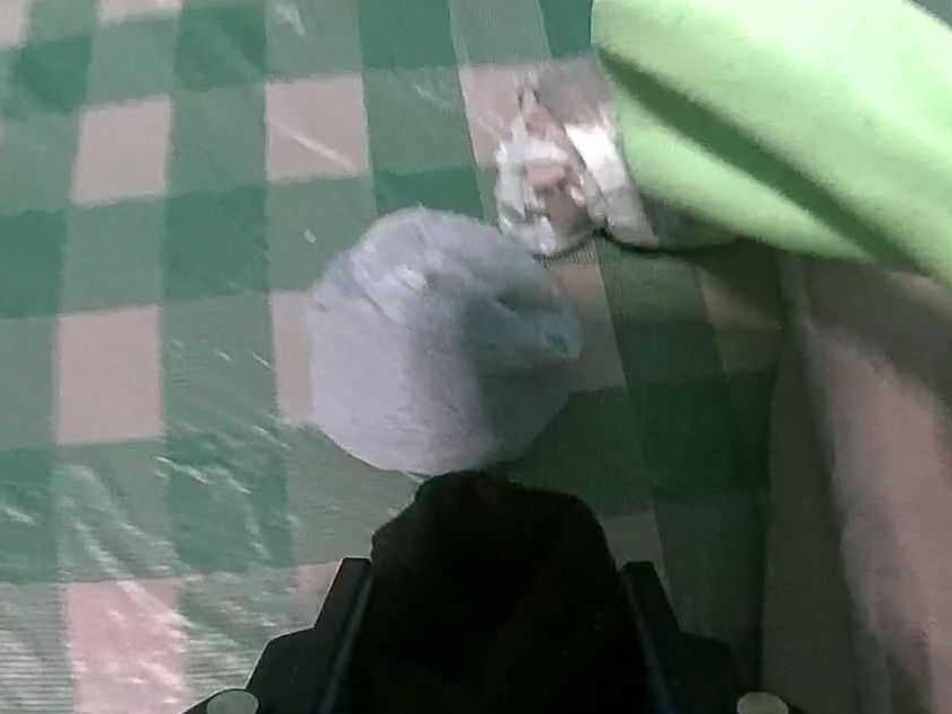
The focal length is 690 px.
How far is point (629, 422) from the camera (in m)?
0.18
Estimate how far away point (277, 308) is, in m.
0.17
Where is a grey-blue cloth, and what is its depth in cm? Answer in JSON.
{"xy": [442, 344], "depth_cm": 13.3}
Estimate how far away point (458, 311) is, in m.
0.13
